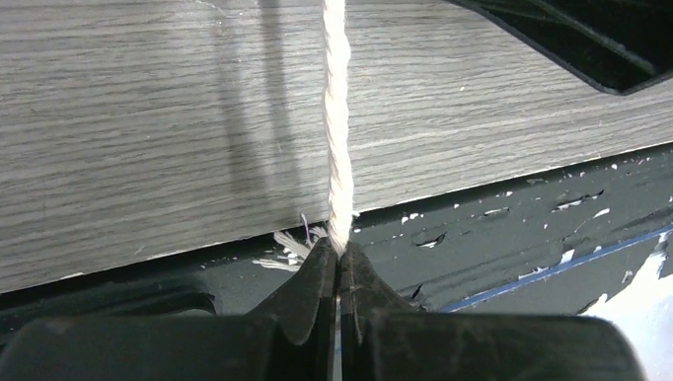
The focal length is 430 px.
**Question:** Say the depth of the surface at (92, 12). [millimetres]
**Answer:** Along the camera's viewing axis, the surface at (92, 12) is 117 mm out.

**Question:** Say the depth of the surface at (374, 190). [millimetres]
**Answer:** Along the camera's viewing axis, the surface at (374, 190) is 177 mm out.

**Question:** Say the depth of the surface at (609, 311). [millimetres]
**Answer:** Along the camera's viewing axis, the surface at (609, 311) is 296 mm out.

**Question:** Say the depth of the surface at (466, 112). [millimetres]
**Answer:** Along the camera's viewing axis, the surface at (466, 112) is 183 mm out.

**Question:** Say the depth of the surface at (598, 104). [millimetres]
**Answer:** Along the camera's viewing axis, the surface at (598, 104) is 216 mm out.

